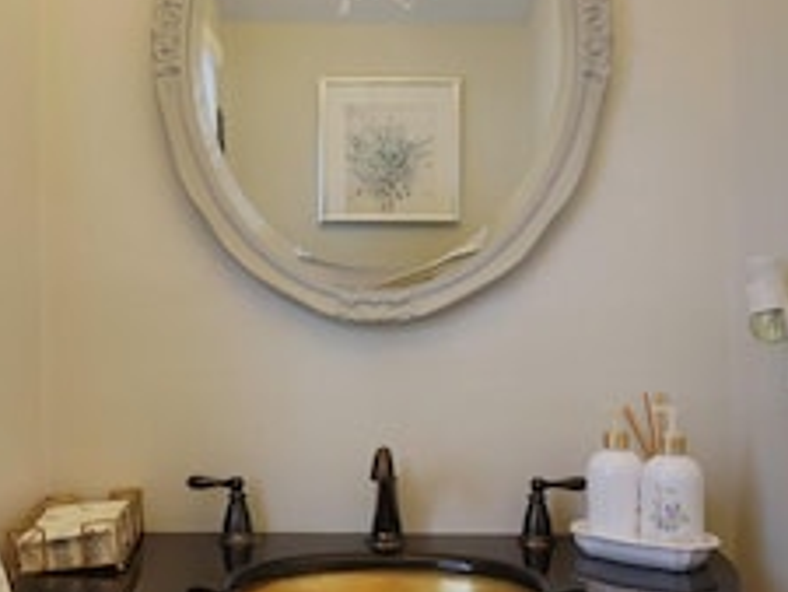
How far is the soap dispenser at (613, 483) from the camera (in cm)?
121.9
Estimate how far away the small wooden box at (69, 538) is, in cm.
116.5
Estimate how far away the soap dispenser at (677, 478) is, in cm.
117.9
